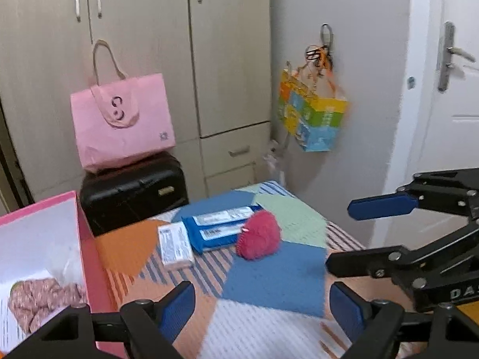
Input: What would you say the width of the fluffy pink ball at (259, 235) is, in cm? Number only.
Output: 5.7
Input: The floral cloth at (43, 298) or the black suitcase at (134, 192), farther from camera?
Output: black suitcase
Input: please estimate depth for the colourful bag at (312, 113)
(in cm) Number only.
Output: 85.8
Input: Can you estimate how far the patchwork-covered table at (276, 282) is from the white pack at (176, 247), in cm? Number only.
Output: 14.0
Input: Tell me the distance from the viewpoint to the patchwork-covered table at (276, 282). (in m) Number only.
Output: 0.360
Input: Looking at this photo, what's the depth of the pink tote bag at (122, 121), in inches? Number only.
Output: 32.2
